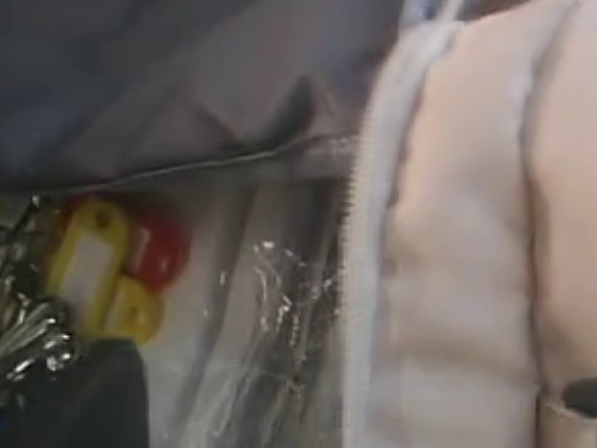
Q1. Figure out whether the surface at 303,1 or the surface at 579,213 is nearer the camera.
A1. surface at 579,213

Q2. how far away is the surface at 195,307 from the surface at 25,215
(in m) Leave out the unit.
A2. 0.058

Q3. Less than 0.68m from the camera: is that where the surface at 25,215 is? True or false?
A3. True

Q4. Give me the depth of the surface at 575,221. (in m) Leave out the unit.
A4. 0.178

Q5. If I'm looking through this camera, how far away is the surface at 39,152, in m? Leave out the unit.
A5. 0.305

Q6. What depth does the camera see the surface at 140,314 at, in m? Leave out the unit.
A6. 0.313

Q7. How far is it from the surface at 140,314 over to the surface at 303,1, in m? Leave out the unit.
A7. 0.109

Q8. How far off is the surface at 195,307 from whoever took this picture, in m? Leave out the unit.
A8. 0.318

